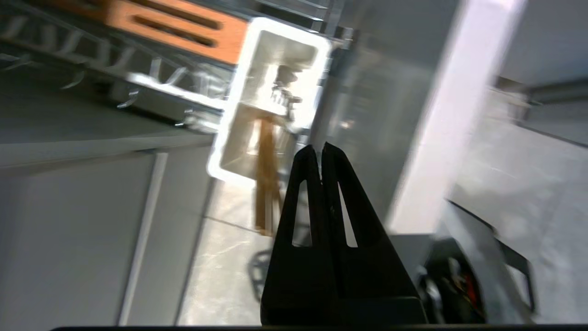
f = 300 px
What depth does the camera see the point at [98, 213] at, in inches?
14.6 in.

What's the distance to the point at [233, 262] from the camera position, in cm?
97.1 cm.

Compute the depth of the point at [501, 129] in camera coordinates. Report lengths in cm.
82.4 cm.

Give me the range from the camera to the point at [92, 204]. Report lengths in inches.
14.0 in.

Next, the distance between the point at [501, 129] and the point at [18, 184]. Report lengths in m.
1.015 m.

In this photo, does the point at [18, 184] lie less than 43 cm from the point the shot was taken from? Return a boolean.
True

